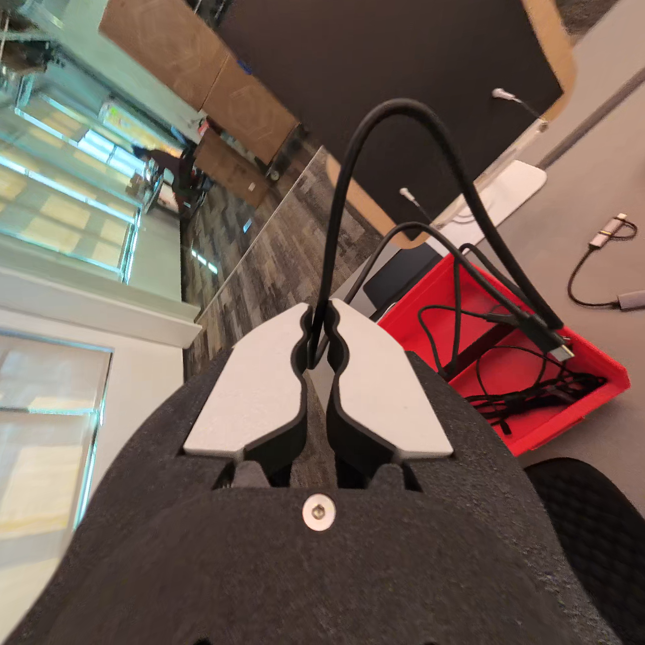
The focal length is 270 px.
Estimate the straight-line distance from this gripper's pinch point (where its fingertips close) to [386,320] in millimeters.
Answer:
422

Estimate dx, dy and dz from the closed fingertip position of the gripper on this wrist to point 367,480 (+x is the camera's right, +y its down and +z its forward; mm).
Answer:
(88, 319, 386)

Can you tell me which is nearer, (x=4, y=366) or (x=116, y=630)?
(x=116, y=630)

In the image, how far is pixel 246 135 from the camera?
2575 millimetres

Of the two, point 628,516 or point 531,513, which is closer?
point 531,513

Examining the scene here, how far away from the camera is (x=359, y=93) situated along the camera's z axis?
393mm

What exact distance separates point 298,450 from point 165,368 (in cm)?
349.4

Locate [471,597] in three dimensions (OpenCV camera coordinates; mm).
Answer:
(22, 41, 40)

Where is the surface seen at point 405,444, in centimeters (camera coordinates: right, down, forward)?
(2.0, 2.9, 6.5)

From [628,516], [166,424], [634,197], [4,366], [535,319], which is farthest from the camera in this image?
[4,366]

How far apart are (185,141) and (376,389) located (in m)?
6.053

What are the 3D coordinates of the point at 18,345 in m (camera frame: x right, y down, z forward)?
(-2.633, 0.203, 2.347)

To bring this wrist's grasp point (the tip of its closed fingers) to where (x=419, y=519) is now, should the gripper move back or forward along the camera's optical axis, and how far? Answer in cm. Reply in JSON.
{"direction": "back", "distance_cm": 9.5}

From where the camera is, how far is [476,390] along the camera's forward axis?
0.485 meters

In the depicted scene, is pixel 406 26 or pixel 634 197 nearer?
pixel 406 26

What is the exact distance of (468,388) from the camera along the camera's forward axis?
0.493 m

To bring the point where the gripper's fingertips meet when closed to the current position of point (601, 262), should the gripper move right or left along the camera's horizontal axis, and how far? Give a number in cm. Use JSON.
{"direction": "right", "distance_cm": 43.8}

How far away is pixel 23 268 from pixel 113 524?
3.728 m

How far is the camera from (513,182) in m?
0.547

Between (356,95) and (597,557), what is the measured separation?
2.246 feet

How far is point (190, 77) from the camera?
7.183ft

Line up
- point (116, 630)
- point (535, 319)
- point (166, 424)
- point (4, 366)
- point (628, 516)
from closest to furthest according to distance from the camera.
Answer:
point (116, 630)
point (166, 424)
point (535, 319)
point (628, 516)
point (4, 366)

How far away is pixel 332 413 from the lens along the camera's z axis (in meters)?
0.077

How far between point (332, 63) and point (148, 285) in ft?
13.780

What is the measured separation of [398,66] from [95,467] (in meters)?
2.918

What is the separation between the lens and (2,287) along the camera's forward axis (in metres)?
2.279

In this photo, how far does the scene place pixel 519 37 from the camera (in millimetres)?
364
